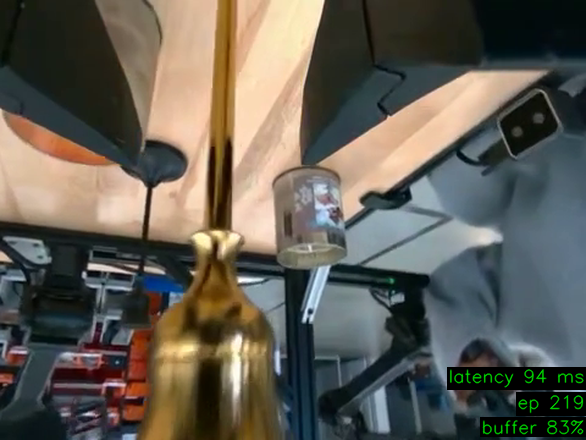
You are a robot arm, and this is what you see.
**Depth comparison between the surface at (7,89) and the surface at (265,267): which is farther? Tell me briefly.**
I think the surface at (265,267).

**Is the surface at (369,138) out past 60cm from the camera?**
No.

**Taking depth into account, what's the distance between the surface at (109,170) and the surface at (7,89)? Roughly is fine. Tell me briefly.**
About 38cm.

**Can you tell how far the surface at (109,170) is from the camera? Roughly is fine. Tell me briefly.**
40cm, roughly.

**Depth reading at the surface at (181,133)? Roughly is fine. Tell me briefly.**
Approximately 36cm.

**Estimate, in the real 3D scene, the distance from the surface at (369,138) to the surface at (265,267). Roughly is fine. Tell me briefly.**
Just about 34cm.

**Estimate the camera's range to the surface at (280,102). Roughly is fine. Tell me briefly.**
Approximately 33cm.

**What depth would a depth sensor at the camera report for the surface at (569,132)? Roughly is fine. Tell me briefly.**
The camera is 31cm from the surface at (569,132).

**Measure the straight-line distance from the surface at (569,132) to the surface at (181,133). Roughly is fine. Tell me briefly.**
About 31cm.

